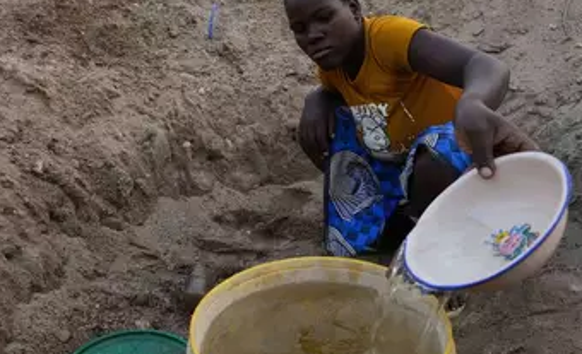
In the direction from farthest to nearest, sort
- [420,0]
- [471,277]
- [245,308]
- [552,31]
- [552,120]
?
[420,0] > [552,31] > [552,120] > [245,308] > [471,277]

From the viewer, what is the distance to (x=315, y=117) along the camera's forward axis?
8.23 ft

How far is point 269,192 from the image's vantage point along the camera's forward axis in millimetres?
3510

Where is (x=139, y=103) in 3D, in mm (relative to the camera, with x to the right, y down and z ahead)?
(-838, -411, 3364)

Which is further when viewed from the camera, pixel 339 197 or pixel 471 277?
pixel 339 197

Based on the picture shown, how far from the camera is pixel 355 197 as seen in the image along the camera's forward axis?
8.28 ft

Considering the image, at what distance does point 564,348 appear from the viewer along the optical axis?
1.92 meters

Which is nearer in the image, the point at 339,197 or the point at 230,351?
the point at 230,351

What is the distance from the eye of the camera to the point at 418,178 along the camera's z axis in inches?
86.1

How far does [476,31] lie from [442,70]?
8.03 feet

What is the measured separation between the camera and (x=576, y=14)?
3857 mm

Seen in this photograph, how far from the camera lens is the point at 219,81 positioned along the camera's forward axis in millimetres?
3897

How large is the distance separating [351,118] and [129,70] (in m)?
1.68

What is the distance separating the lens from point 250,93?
12.9ft

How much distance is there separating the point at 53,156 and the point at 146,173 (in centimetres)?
50

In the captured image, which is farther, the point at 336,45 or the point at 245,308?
the point at 336,45

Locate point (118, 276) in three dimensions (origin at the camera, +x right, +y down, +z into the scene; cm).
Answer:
(-72, 41, 259)

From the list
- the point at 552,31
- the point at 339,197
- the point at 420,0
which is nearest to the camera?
the point at 339,197

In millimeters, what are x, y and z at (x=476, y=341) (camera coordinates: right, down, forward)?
(644, 566, 2141)

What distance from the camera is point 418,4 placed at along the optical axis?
179 inches

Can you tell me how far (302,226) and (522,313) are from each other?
1255 mm

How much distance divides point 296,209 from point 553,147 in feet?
4.41

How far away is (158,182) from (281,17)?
1997 mm
